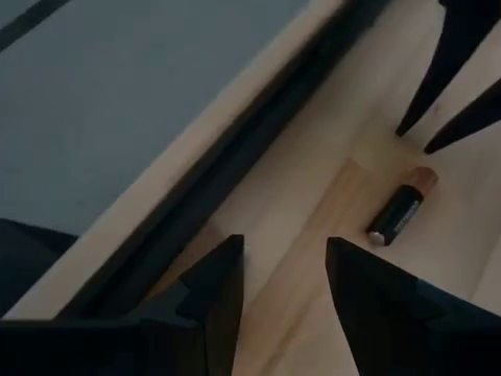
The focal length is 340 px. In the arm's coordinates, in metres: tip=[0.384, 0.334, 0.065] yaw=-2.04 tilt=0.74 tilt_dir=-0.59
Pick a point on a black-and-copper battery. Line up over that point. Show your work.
Black-and-copper battery: at (388, 224)
Where the gripper would land: (261, 275)
Offset right in the image ≈ 0.062 m
Offset up in the image ≈ 0.024 m
Image right, in the arm's axes = (cos(yaw), sin(yaw)) = (cos(-2.04), sin(-2.04)) = (-0.452, -0.892)
Image up, in the arm's axes = (-sin(yaw), cos(yaw)) = (0.892, -0.452)
Move = offset right * image right + offset up * image up = 0.062 * (-0.452, -0.892) + 0.024 * (0.892, -0.452) = (-0.007, -0.066) m
Goal = tip + move = (0.384, 0.334) + (-0.007, -0.066) = (0.377, 0.268) m
Length of the move = sqrt((-0.007)^2 + (-0.066)^2) = 0.066 m
Lined up before the move (within 0.02 m)? 0.066 >= 0.02, so no
